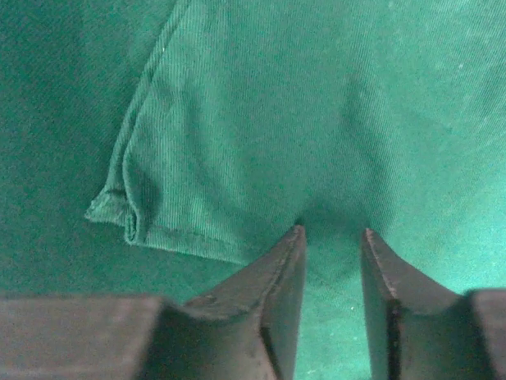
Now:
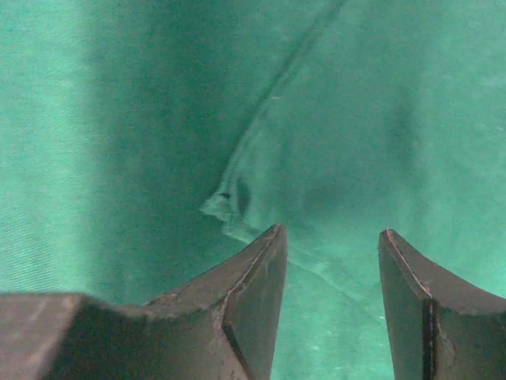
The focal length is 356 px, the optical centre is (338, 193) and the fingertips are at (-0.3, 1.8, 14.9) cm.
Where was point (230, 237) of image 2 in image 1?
[138, 246]
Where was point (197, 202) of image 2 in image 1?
[78, 207]
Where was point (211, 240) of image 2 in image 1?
[113, 255]
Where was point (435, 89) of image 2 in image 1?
[377, 22]
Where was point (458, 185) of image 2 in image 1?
[419, 141]
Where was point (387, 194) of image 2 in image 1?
[336, 162]
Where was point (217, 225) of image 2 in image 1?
[115, 233]
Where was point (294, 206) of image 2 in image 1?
[220, 192]
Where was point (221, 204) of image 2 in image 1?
[111, 202]
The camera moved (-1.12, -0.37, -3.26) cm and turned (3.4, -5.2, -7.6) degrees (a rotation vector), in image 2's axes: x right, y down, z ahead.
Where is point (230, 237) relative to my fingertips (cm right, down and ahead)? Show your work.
In image 1: (138, 246)
Lens distortion: small
Corrected for the turn = (138, 246) rotated by (-3.4, 5.2, 7.6) degrees = (171, 241)
Shift in x = 171 − 230 = -59 px
Pixels from centre = 171 − 338 = -167 px
Depth = (focal length × move right − pixels from centre × move ahead) ÷ shift = (356 × (-1.12) − (-167) × (-3.26)) ÷ (-59) = (-398.72 − 544.42) ÷ (-59) = -943.14 ÷ (-59) = 16.0 cm
Right of the camera = (x − centre x) × depth ÷ focal length = (230 − 338) × 16.0 ÷ 356 = -4.9 cm
Down from the camera = (y − centre y) × depth ÷ focal length = (237 − 193) × 16.0 ÷ 356 = 2.0 cm
Offset = (right, down, depth) − fingertips = (-4.9, 2.0, 16.0) − (-0.3, 1.8, 14.9) = (-4.6, 0.2, 1.1) cm
Between the fingers? maybe
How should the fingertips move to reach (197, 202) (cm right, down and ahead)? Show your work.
In image 1: (78, 207)
Lens distortion: small
Corrected for the turn = (78, 207) rotated by (-3.4, 5.2, 7.6) degrees = (123, 196)
Shift in x = 123 − 197 = -74 px
Pixels from centre = 123 − 338 = -215 px
Depth = (focal length × move right − pixels from centre × move ahead) ÷ shift = (356 × (-1.12) − (-215) × (-3.26)) ÷ (-74) = (-398.72 − 700.9) ÷ (-74) = -1099.62 ÷ (-74) = 14.9 cm
Right of the camera = (x − centre x) × depth ÷ focal length = (197 − 338) × 14.9 ÷ 356 = -5.9 cm
Down from the camera = (y − centre y) × depth ÷ focal length = (202 − 193) × 14.9 ÷ 356 = 0.4 cm
Offset = (right, down, depth) − fingertips = (-5.9, 0.4, 14.9) − (-0.3, 1.8, 14.9) = (-5.6, -1.4, 0.0) cm
Between the fingers? no
